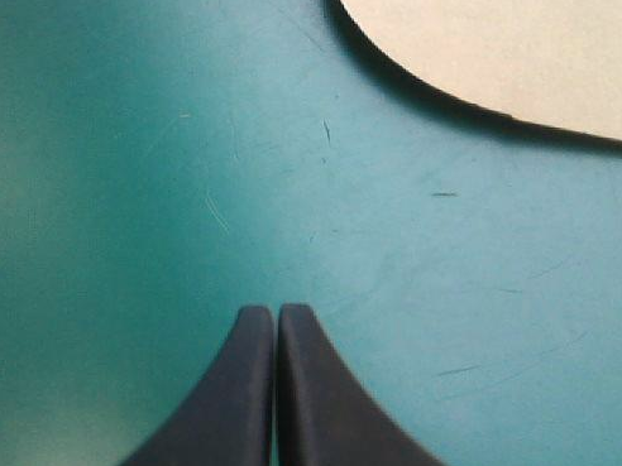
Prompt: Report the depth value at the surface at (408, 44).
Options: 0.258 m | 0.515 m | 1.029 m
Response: 0.258 m

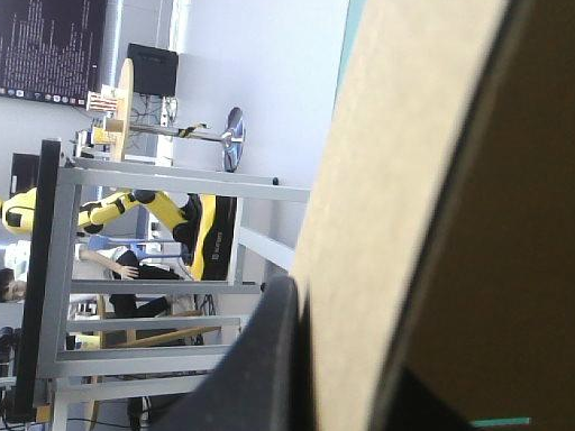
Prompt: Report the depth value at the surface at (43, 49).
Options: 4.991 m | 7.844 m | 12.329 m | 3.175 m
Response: 4.991 m

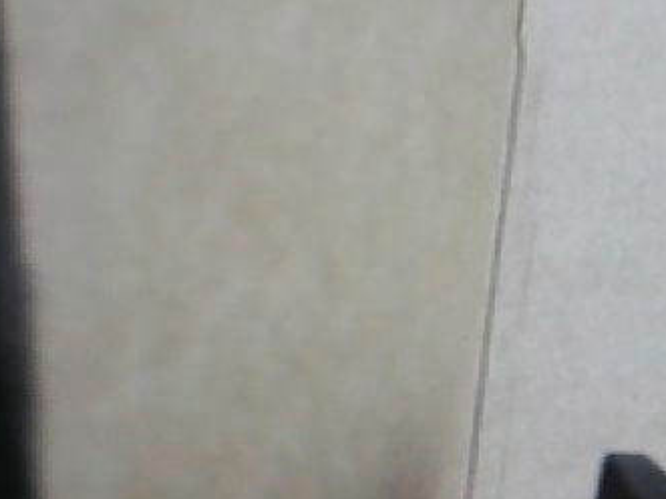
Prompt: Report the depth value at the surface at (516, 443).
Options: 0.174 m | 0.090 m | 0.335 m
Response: 0.174 m

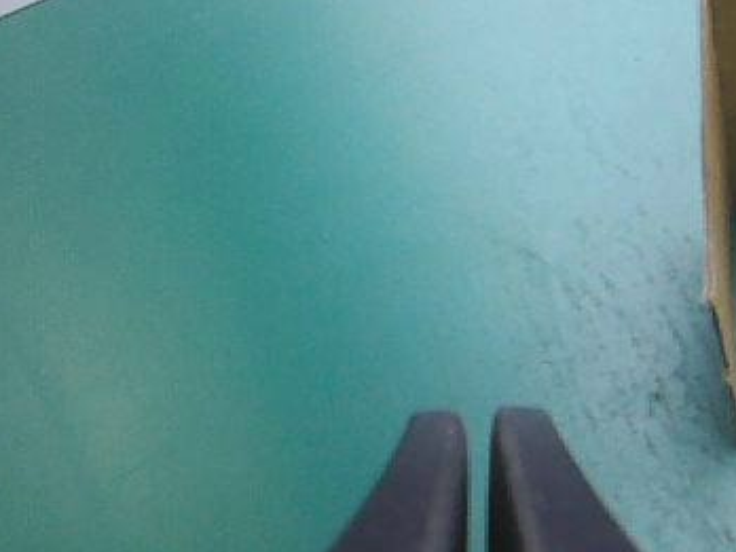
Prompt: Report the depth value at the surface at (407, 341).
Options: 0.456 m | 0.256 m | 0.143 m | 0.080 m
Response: 0.456 m

